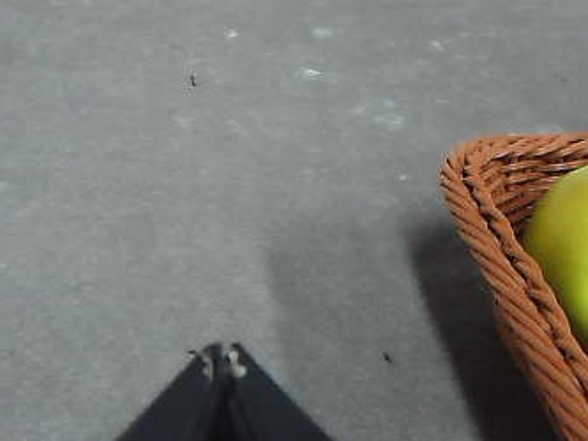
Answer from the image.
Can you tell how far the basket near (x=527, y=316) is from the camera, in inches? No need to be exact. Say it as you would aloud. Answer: nine inches
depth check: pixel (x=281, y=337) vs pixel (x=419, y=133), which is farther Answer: pixel (x=419, y=133)
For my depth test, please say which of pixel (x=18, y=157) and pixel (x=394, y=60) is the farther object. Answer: pixel (x=394, y=60)
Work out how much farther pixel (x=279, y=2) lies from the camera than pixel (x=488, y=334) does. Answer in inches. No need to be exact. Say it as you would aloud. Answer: twelve inches
